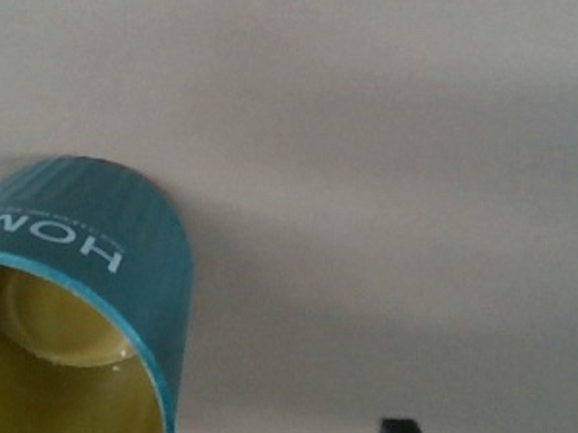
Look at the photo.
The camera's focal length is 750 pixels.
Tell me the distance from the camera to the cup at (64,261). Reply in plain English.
156 mm from the camera.
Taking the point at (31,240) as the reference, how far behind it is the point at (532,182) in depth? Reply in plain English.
Looks like 88 mm.
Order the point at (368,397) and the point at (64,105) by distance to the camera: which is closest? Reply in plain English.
Should be the point at (64,105).
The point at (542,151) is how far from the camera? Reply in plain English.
About 245 mm from the camera.
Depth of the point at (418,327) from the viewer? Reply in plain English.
Somewhere near 263 mm.
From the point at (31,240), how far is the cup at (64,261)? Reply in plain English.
About 11 mm apart.
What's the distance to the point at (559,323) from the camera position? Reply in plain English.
Close to 264 mm.
